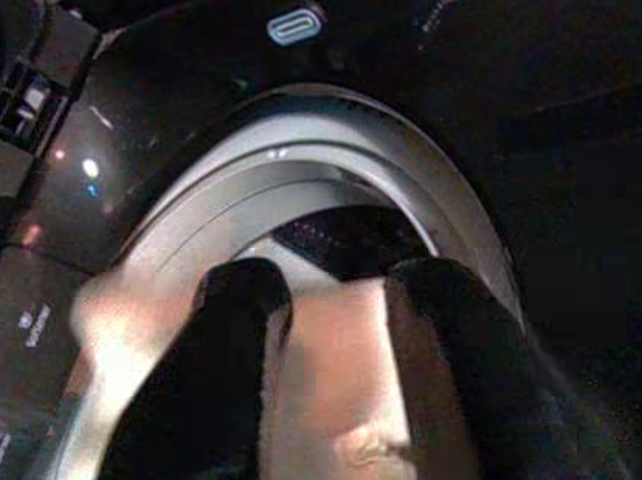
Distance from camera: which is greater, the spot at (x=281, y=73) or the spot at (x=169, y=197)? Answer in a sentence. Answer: The spot at (x=169, y=197) is farther.
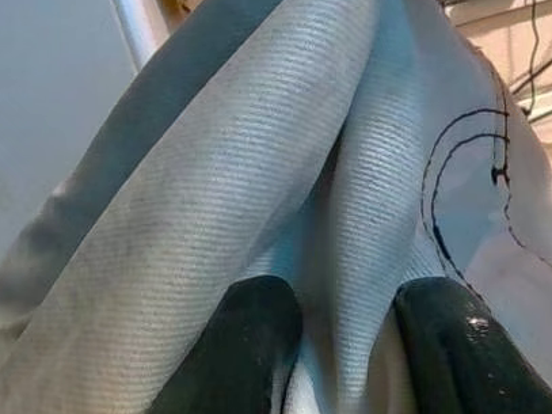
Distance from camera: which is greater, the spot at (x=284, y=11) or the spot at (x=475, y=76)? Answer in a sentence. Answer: The spot at (x=475, y=76) is farther.
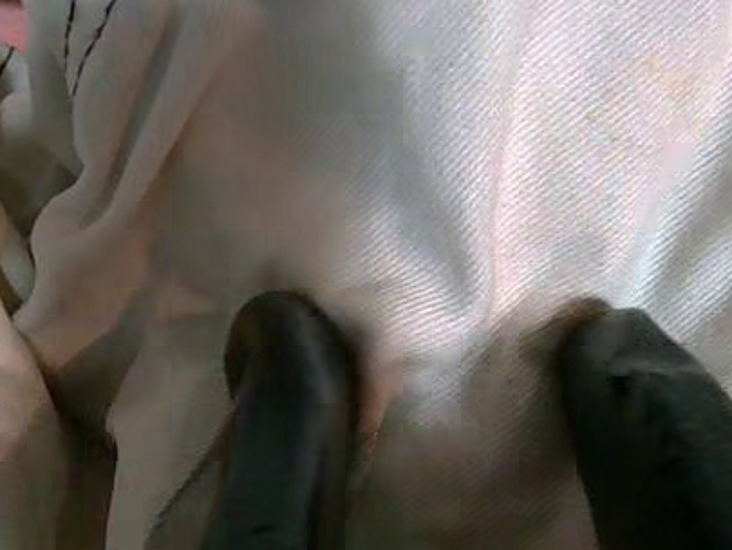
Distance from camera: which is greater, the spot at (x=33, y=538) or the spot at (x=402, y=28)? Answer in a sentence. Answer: The spot at (x=33, y=538) is farther.
